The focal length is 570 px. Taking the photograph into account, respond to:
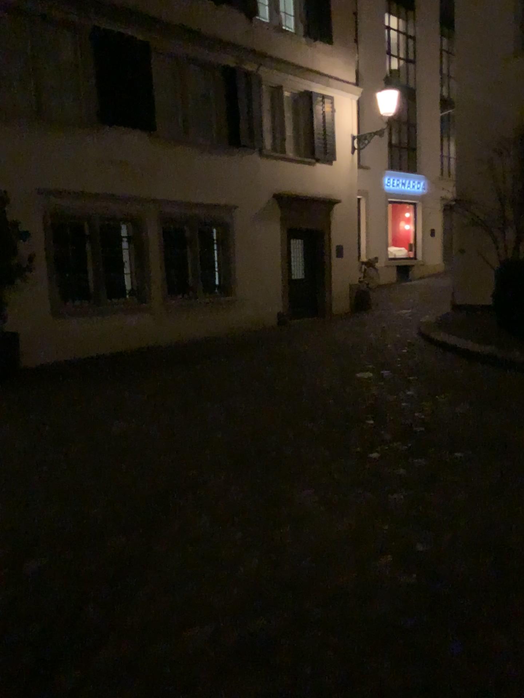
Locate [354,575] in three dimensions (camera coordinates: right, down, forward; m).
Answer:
(0.40, 0.99, 2.41)

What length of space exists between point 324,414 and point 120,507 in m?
2.07

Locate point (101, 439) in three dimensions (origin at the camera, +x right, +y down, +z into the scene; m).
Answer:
(-1.27, 0.77, 4.53)

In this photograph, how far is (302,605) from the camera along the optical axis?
223 cm

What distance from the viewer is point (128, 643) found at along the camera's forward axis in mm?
2086

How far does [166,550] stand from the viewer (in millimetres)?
2727

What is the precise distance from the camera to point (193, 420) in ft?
16.1

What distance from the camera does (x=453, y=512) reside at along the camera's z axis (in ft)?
9.54

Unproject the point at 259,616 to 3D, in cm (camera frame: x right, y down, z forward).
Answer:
(-1, 105, 218)

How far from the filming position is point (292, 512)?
3027 millimetres

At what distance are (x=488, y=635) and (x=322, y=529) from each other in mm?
979

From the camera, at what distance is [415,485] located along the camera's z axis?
129 inches

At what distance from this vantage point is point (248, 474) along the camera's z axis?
3.59 meters

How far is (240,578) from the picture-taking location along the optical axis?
8.03 ft
